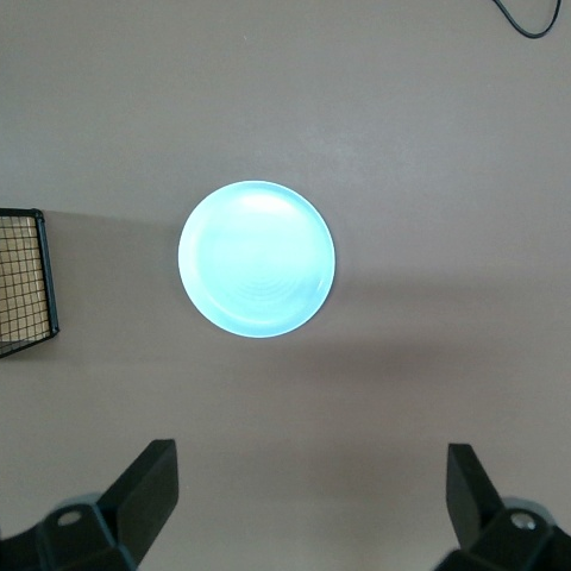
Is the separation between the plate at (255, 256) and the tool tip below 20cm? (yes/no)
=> No
